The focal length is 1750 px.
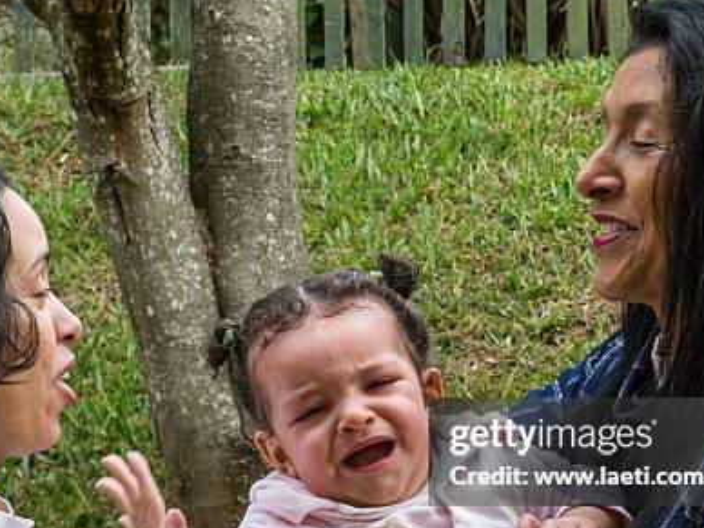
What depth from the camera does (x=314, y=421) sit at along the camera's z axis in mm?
2769

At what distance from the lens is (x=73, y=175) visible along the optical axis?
7.65 meters

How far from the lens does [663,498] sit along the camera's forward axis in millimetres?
2414

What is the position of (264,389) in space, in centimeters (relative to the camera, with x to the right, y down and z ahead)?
(-14, 21, 288)

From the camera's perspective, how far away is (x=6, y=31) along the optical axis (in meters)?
12.2

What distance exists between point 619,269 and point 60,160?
5.41m

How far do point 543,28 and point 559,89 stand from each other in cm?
121

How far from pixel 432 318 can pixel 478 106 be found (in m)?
1.76

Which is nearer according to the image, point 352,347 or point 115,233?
point 352,347

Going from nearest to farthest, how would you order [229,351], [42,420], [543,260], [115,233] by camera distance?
[42,420] < [229,351] < [115,233] < [543,260]

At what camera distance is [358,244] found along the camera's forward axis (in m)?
6.69

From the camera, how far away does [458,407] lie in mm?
3153

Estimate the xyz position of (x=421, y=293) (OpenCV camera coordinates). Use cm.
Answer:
(26, 11, 642)

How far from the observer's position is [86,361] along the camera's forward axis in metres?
6.34

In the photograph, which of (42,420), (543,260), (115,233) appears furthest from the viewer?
(543,260)

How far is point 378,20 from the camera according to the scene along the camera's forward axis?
9229mm

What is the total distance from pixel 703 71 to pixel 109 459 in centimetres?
104

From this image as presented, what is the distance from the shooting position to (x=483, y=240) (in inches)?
264

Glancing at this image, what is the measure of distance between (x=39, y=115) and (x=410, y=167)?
1962mm

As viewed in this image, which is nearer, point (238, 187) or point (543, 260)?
point (238, 187)

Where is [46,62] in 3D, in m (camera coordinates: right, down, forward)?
(-1.61, -1.06, 9.22)

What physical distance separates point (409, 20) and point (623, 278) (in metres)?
6.65

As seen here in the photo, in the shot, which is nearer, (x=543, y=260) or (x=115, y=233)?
(x=115, y=233)
